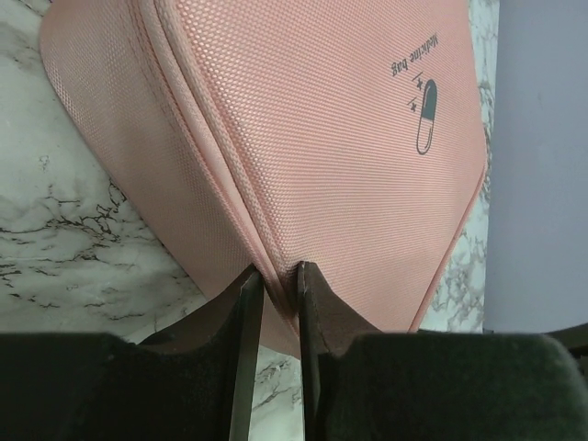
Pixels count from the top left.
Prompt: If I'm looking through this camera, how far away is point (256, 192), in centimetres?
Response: 11.9 cm

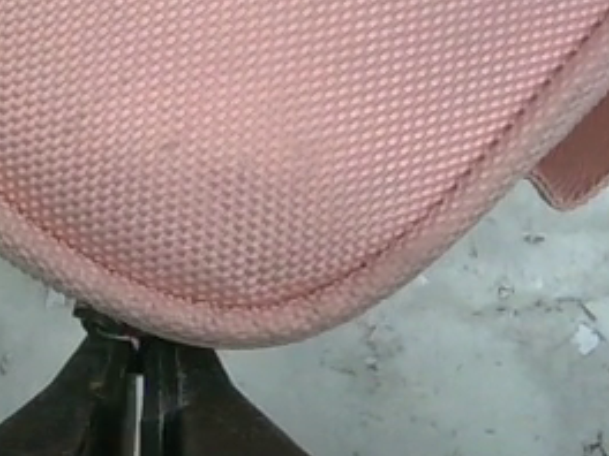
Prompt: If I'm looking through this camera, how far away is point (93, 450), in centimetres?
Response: 8.7 cm

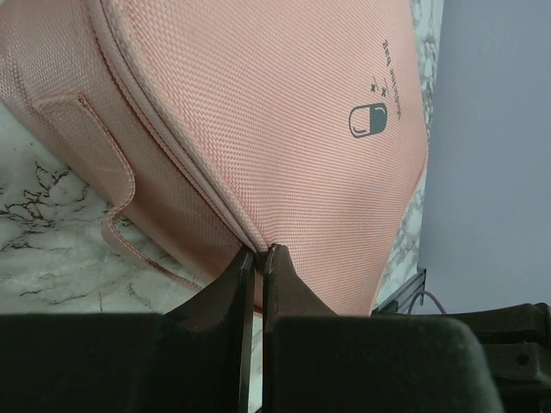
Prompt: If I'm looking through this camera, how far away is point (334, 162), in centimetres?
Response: 17.0 cm

